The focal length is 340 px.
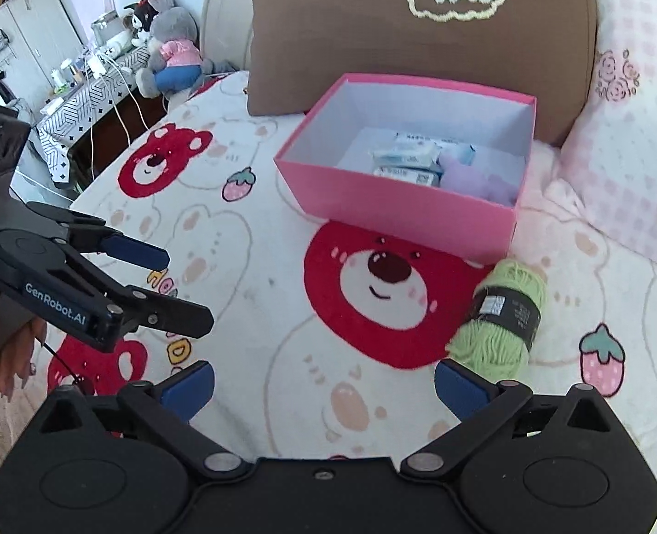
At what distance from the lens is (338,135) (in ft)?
1.63

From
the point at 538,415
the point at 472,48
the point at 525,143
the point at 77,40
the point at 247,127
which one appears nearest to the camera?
the point at 538,415

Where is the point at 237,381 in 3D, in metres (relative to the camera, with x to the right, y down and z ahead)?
(-0.102, 0.127, 0.359)

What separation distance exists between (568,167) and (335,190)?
0.31 meters

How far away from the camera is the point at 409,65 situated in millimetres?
435

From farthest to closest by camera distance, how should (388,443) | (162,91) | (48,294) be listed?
1. (162,91)
2. (388,443)
3. (48,294)

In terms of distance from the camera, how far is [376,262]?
15.86 inches

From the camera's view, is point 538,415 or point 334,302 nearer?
point 538,415

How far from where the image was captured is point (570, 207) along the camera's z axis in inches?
14.04

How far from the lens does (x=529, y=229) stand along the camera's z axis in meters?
0.37

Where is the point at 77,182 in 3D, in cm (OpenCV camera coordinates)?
(-90.8, -32.3, 97.8)

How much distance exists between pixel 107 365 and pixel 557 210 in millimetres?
652

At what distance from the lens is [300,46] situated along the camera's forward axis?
51.2 cm

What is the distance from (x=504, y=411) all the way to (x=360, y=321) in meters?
0.30

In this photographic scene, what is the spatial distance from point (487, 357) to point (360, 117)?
431 mm

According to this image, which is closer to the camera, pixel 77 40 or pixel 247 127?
pixel 247 127

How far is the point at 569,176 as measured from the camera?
14.05 inches

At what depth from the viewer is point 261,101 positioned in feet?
2.07

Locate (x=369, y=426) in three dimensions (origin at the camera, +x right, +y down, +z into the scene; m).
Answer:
(0.040, 0.153, 0.305)

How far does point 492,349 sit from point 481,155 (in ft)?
1.01

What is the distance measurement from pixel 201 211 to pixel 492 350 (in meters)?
0.48

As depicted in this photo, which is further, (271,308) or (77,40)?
(77,40)

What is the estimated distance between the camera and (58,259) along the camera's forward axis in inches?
4.92
